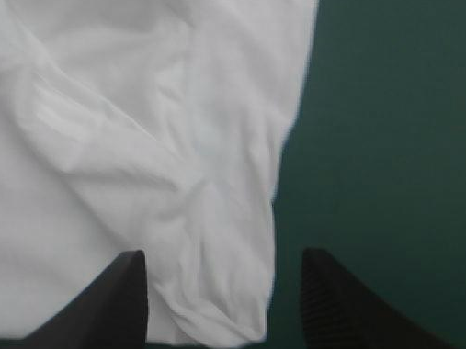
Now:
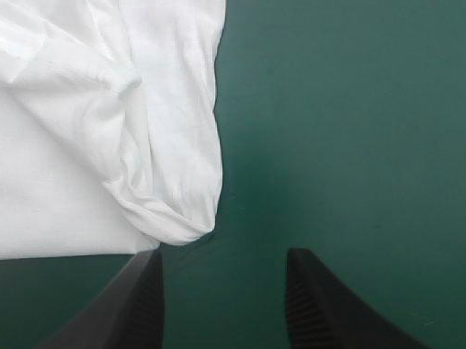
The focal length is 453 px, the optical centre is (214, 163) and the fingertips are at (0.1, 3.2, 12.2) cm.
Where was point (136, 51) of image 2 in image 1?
[199, 141]
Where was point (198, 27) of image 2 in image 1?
[268, 122]
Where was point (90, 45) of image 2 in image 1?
[155, 135]
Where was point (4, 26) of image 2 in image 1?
[58, 100]
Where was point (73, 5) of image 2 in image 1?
[142, 92]
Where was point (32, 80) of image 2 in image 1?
[90, 172]
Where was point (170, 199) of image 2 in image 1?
[217, 296]
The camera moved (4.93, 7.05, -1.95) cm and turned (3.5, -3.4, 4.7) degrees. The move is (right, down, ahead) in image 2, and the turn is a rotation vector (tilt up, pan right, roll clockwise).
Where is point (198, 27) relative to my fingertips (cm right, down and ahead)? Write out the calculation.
Match in image 1: (268, 122)
Lens distortion: small
Without the rotation = (268, 122) rotated by (-3.5, 3.4, -4.7) degrees = (293, 144)
Shift in y = 144 − 27 = 117 px
Pixels from centre = 144 − 163 = -19 px
Depth = (focal length × move down − pixels from centre × move ahead) ÷ shift = (453 × 7.05 − (-19) × (-1.95)) ÷ 117 = (3193.65 − 37.05) ÷ 117 = 3156.6 ÷ 117 = 27.0 cm
Right of the camera = (x − centre x) × depth ÷ focal length = (198 − 214) × 27.0 ÷ 453 = -1.0 cm
Down from the camera = (y − centre y) × depth ÷ focal length = (27 − 163) × 27.0 ÷ 453 = -8.1 cm
Offset = (right, down, depth) − fingertips = (-1.0, -8.1, 27.0) − (0.1, 3.2, 12.2) = (-1.1, -11.3, 14.8) cm
Between the fingers? no
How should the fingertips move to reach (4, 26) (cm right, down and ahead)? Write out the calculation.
Match in image 1: (58, 100)
Lens distortion: small
Without the rotation = (58, 100) rotated by (-3.5, 3.4, -4.7) degrees = (85, 140)
Shift in y = 140 − 26 = 114 px
Pixels from centre = 140 − 163 = -23 px
Depth = (focal length × move down − pixels from centre × move ahead) ÷ shift = (453 × 7.05 − (-23) × (-1.95)) ÷ 114 = (3193.65 − 44.85) ÷ 114 = 3148.8 ÷ 114 = 27.6 cm
Right of the camera = (x − centre x) × depth ÷ focal length = (4 − 214) × 27.6 ÷ 453 = -12.8 cm
Down from the camera = (y − centre y) × depth ÷ focal length = (26 − 163) × 27.6 ÷ 453 = -8.3 cm
Offset = (right, down, depth) − fingertips = (-12.8, -8.3, 27.6) − (0.1, 3.2, 12.2) = (-12.9, -11.5, 15.4) cm
Between the fingers? no
